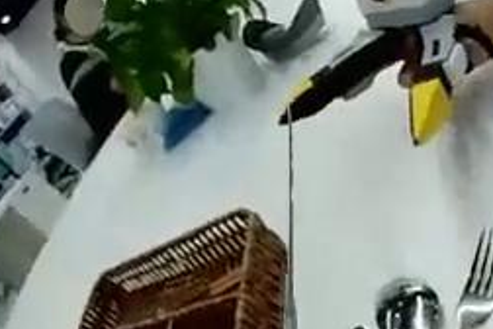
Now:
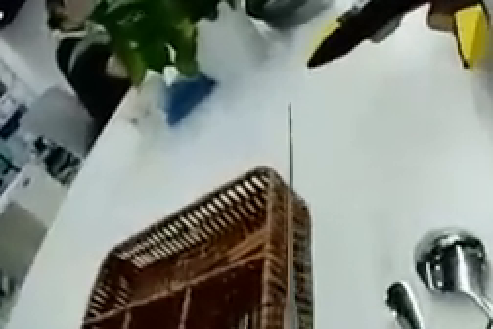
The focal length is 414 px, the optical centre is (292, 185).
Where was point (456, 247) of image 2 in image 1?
[417, 297]
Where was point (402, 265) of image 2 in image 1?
[364, 310]
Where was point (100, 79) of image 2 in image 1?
[103, 94]
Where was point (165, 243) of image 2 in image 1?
[153, 271]
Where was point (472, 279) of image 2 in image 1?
out of view
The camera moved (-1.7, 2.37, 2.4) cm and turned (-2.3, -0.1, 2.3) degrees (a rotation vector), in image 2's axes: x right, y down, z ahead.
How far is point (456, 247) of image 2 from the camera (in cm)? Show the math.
Same point in image 1: (417, 297)
Lens distortion: too large to triangulate
Depth: about 24.4 cm
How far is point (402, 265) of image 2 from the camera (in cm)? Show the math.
Same point in image 1: (364, 310)
Lens distortion: too large to triangulate
Depth: about 27.2 cm
